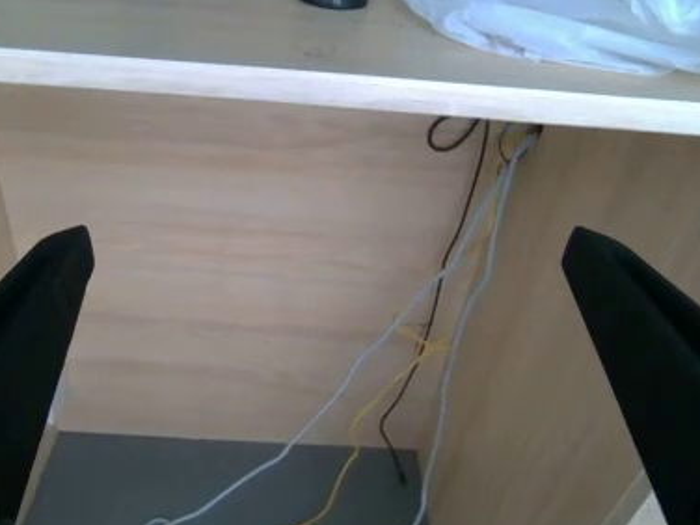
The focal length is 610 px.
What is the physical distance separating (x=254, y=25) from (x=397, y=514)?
0.97m

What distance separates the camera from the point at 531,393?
2.520 feet

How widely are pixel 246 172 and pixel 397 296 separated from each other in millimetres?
323

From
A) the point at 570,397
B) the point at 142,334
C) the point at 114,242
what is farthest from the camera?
the point at 142,334

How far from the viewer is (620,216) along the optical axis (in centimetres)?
61.6

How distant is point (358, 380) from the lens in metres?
1.10

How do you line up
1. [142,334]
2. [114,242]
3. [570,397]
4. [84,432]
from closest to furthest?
[570,397] → [114,242] → [142,334] → [84,432]

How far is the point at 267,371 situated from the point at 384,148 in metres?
0.47

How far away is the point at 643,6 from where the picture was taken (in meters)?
0.32

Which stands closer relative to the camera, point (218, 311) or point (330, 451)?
point (218, 311)

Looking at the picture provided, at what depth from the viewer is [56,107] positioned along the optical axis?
76.1 centimetres

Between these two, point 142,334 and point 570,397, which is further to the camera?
point 142,334

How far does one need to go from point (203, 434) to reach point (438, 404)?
1.504 ft

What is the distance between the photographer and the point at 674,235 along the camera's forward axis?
1.777 ft

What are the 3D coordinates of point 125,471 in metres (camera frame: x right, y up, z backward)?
(-0.420, -0.392, -1.085)

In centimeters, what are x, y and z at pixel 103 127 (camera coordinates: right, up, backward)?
(-33.3, 18.1, -78.5)

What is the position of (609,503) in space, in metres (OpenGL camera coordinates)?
(0.247, -0.233, -0.607)

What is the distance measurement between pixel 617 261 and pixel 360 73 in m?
0.22

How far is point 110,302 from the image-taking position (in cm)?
96.1

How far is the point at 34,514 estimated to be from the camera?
3.322ft

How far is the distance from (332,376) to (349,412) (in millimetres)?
106

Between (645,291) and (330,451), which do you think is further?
(330,451)

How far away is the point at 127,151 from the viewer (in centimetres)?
80.8
